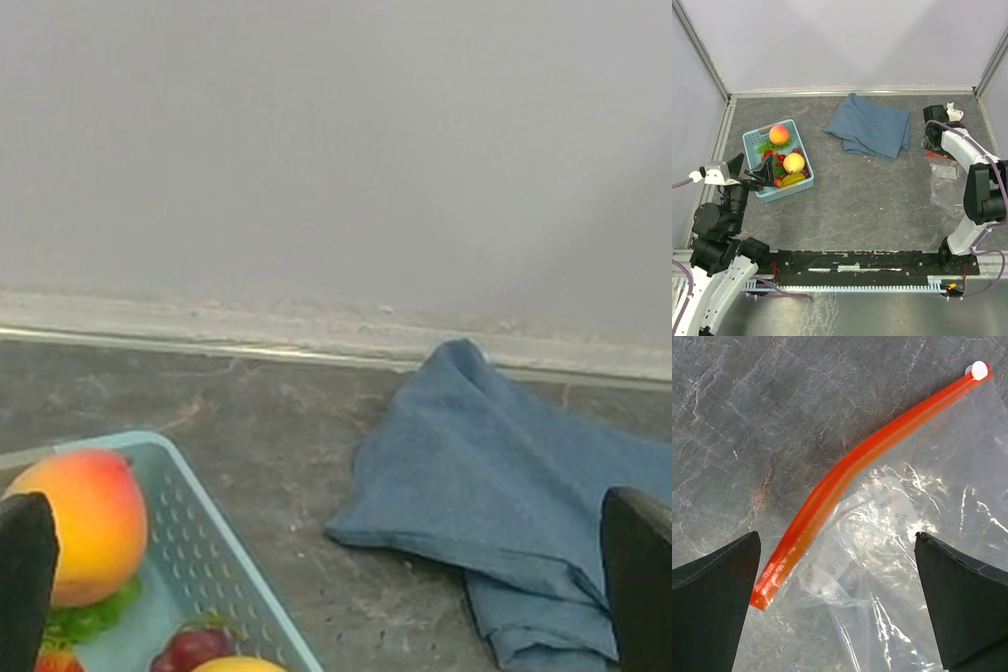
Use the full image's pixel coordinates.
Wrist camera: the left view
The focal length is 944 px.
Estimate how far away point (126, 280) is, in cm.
76.8
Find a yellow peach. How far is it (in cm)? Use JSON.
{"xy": [100, 518], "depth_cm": 45.2}
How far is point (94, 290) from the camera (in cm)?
76.9
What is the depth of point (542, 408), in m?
0.760
